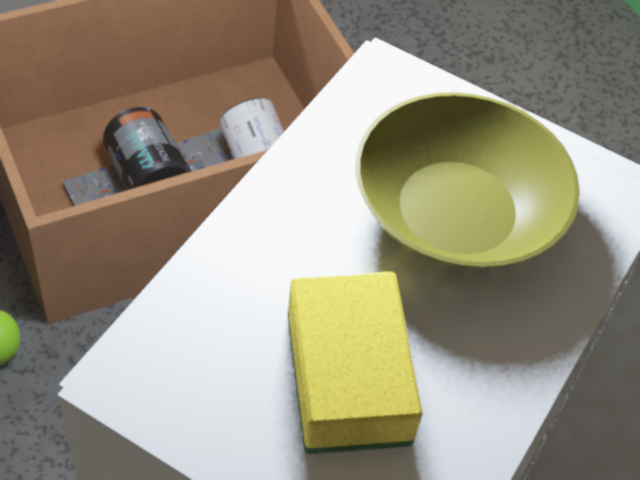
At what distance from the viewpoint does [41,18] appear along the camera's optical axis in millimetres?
1269

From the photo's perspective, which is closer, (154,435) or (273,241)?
(154,435)

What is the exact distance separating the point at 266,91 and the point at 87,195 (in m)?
0.280

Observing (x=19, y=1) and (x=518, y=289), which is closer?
(x=518, y=289)

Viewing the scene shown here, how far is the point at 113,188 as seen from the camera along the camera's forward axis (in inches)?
51.84

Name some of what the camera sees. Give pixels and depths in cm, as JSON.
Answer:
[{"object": "can", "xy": [142, 148], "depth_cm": 124.9}, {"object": "bowl", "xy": [467, 180], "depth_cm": 69.2}]

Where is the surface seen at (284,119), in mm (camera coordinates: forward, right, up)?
(1419, -45, 151)

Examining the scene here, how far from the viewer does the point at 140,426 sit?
579 mm

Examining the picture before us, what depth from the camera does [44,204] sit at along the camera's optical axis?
1309mm

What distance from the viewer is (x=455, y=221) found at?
0.672 metres

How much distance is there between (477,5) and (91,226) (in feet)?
2.348

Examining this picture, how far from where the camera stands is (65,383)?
0.591 metres

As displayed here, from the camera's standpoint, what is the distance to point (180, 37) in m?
1.385

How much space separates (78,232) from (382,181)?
1.715ft

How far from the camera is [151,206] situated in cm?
113.6

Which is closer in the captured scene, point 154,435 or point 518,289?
point 154,435

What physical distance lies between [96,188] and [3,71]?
0.561 feet

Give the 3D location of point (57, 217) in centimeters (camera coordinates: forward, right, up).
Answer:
(109.1, -25.3, 2.2)
